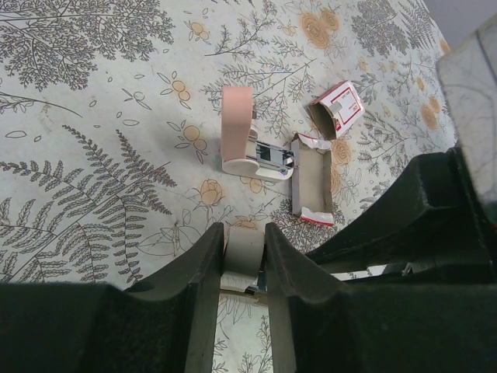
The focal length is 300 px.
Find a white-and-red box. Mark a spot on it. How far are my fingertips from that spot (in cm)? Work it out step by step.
Where the fingertips would meet: at (242, 228), depth ≈ 14.9 cm
White-and-red box: at (335, 110), depth ≈ 28.7 cm
Forward = object depth - fingertip depth = 28.7 - 14.9 = 13.8 cm
Right of the fingertips ≈ 8.5 cm
Down from the fingertips ≈ -9.5 cm
Straight-line distance = √(forward² + right² + down²) = √(13.8² + 8.5² + (-9.5)²) = 18.8 cm
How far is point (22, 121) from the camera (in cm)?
15.8
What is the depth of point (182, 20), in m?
0.235
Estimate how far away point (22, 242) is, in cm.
14.5
